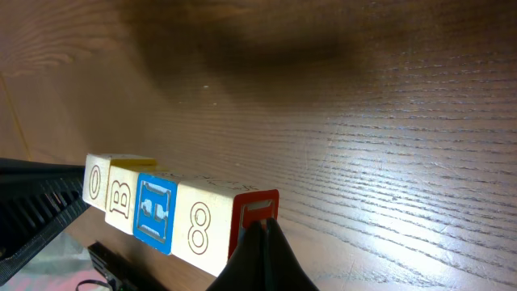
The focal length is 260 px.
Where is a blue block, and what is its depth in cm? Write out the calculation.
Position in the image: (157, 189)
Edge pixels: (151, 246), (158, 178)
Size in the image = sqrt((158 - 151)**2 + (246 - 178)**2) = 68 px
True size ~ 2.9 cm
Depth = focal length * true size / size in the image = 260 * 2.9 / 68 = 11.1 cm
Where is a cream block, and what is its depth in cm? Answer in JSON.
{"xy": [99, 162], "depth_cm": 14.1}
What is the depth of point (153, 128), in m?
0.309
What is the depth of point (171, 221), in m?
0.102
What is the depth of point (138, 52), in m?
0.286
